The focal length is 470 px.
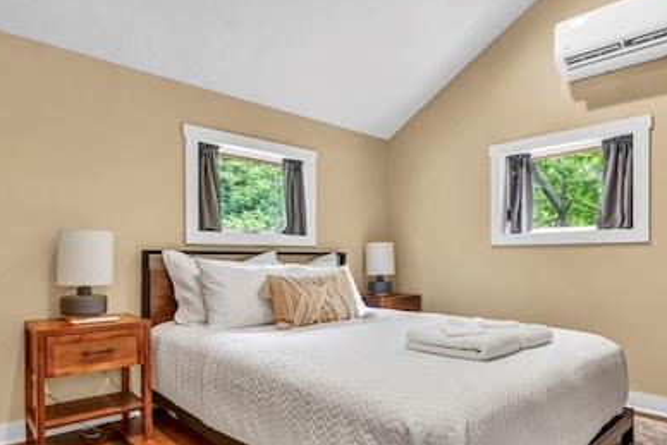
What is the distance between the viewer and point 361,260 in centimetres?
438

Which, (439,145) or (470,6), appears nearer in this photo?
(470,6)

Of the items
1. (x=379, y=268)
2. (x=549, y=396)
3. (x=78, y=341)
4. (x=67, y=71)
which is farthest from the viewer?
(x=379, y=268)

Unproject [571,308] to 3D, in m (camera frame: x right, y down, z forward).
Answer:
(1.73, 0.63, 3.19)

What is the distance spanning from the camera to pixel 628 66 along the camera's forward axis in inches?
119

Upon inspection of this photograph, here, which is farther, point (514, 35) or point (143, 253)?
point (514, 35)

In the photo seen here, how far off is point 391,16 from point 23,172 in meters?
2.54

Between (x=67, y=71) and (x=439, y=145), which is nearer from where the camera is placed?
(x=67, y=71)

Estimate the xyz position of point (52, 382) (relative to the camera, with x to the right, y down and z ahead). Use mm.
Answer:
(-1609, 937, 2746)

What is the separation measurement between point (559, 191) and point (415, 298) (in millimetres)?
1493

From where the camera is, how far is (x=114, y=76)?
313 centimetres

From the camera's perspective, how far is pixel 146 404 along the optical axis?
2.58 metres

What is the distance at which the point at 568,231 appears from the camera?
3.28 metres

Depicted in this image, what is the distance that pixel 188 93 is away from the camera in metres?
3.43

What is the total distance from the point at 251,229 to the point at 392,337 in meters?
1.81

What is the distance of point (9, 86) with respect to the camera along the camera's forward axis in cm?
278

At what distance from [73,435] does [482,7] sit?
155 inches

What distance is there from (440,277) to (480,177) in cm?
94

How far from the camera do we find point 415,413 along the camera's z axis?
127 cm

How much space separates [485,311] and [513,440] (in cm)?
244

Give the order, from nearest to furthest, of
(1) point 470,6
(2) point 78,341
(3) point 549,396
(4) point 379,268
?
(3) point 549,396 < (2) point 78,341 < (1) point 470,6 < (4) point 379,268

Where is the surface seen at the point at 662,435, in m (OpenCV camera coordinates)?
(1.84, 1.19, 2.36)

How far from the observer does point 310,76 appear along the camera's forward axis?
146 inches
